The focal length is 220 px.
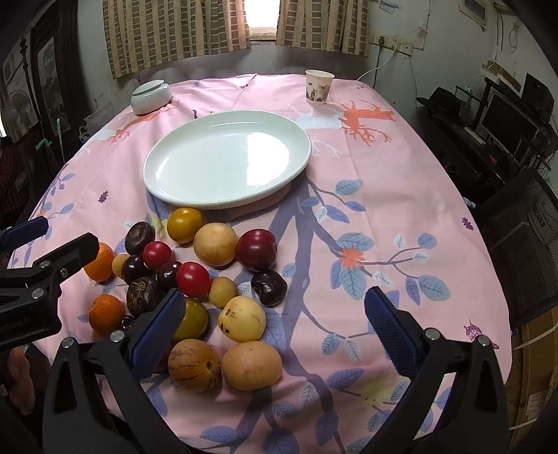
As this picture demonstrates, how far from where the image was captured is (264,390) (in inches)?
4.89

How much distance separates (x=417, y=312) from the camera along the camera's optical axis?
17.1cm

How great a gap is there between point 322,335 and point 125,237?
0.785ft

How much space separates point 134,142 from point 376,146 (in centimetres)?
51.5

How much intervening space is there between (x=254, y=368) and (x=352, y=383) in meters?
0.077

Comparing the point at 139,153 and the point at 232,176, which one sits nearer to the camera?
the point at 232,176

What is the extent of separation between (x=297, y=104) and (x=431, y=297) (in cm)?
48.3

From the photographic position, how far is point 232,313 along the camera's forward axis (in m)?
0.152

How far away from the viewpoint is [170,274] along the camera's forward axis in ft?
0.582

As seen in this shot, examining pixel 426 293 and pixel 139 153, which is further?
pixel 139 153

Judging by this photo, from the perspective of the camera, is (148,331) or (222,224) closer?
(148,331)

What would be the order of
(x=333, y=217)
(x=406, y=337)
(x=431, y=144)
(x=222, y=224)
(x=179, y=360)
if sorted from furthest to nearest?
(x=431, y=144), (x=333, y=217), (x=222, y=224), (x=179, y=360), (x=406, y=337)

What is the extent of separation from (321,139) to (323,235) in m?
0.209

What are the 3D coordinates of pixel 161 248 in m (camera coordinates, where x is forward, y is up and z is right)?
(0.197, -0.020, -0.117)

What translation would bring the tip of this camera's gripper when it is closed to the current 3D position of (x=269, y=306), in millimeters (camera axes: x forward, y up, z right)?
(58, -35, -7)

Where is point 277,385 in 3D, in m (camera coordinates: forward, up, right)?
(0.129, -0.116, 0.001)

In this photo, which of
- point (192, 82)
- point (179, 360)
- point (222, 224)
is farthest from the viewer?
point (192, 82)

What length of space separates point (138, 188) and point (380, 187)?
1.197ft

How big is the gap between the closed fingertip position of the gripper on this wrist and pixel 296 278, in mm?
78

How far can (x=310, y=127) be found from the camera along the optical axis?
384mm

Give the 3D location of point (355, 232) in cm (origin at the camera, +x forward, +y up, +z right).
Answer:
(23.4, -0.4, 9.1)

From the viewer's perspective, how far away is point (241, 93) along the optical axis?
519mm

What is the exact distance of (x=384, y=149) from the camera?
1.100 feet

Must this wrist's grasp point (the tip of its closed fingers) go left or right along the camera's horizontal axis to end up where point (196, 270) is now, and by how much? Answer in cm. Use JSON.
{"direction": "left", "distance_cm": 6.9}

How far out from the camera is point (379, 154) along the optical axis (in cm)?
32.6

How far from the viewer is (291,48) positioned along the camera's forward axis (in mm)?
857

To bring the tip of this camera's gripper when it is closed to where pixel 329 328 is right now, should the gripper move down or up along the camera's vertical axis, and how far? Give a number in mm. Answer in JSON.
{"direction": "down", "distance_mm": 52}
